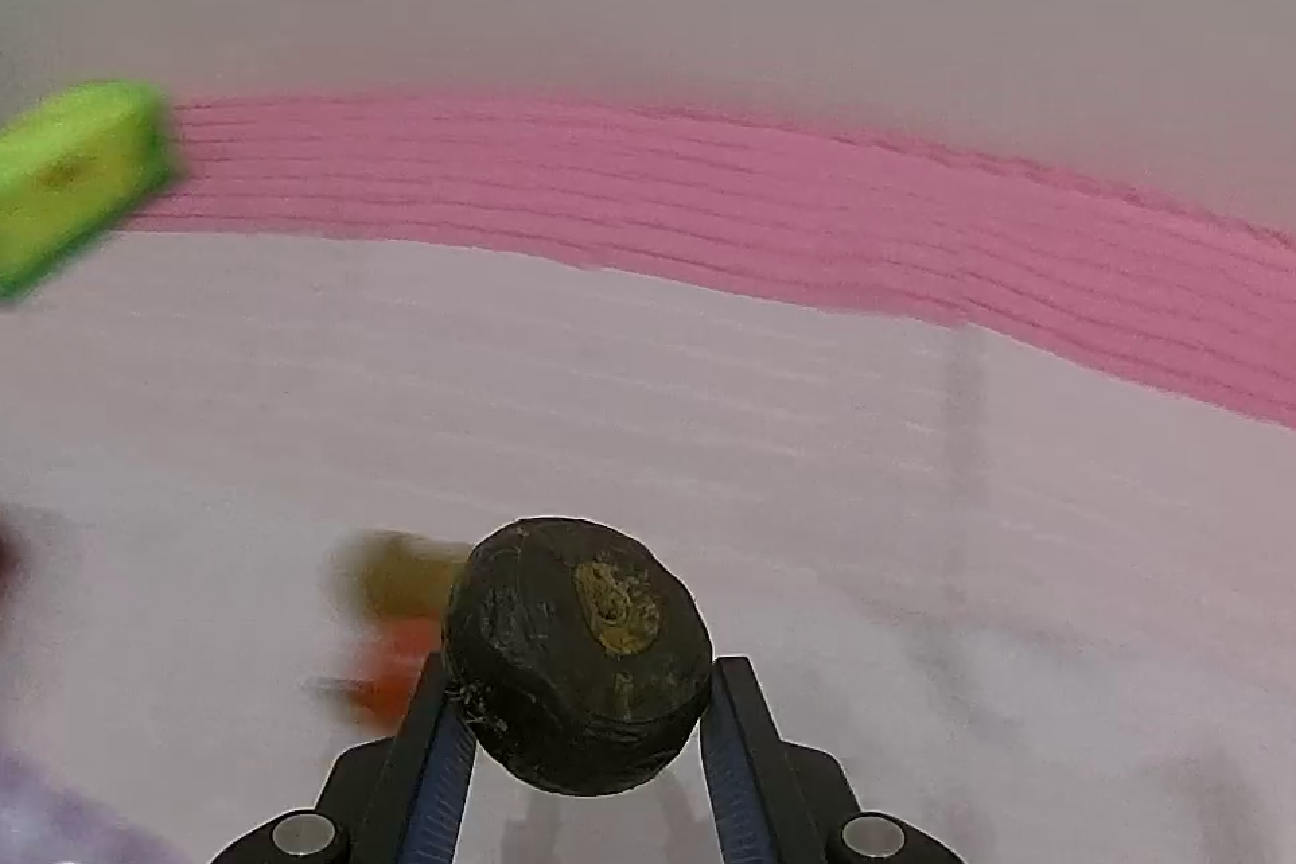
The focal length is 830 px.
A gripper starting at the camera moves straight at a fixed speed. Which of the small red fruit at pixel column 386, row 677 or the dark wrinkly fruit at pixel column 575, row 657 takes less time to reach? the dark wrinkly fruit
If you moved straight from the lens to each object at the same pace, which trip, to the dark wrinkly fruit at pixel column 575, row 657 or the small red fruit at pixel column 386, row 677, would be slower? the small red fruit
